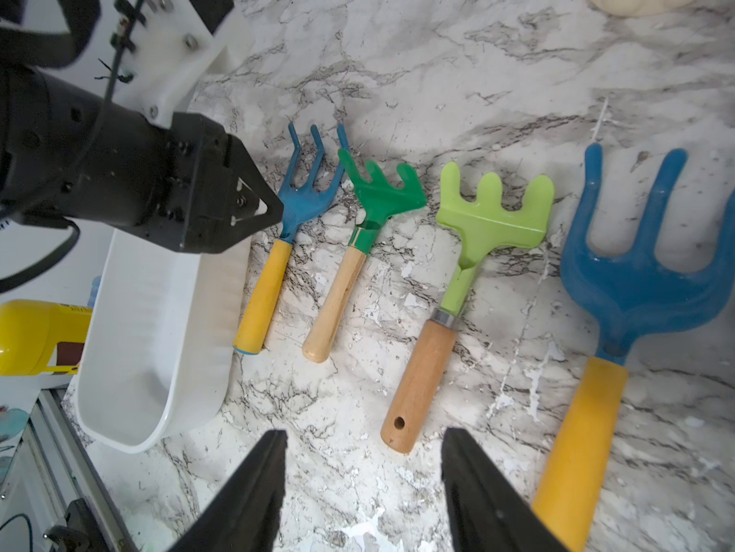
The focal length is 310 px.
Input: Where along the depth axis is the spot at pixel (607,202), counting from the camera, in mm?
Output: 194 mm
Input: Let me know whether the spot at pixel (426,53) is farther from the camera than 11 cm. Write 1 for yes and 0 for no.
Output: 1
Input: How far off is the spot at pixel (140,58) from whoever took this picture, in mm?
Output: 136 mm
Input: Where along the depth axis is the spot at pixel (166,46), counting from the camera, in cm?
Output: 14.3 cm
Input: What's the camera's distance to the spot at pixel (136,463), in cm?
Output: 32.6 cm
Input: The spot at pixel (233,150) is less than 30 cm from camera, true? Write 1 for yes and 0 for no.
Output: 1
